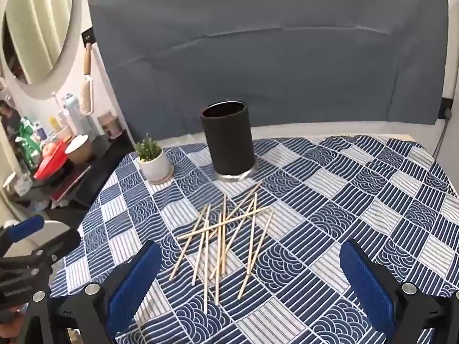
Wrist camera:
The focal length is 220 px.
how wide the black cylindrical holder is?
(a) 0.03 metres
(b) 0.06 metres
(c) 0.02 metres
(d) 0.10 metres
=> d
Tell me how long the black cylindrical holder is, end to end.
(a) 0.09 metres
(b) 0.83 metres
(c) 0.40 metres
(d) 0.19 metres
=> d
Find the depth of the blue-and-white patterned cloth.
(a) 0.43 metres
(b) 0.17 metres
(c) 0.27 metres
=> c
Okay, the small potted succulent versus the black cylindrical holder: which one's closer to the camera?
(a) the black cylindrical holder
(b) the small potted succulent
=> a
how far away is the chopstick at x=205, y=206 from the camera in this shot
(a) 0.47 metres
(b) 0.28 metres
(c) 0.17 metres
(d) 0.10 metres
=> a
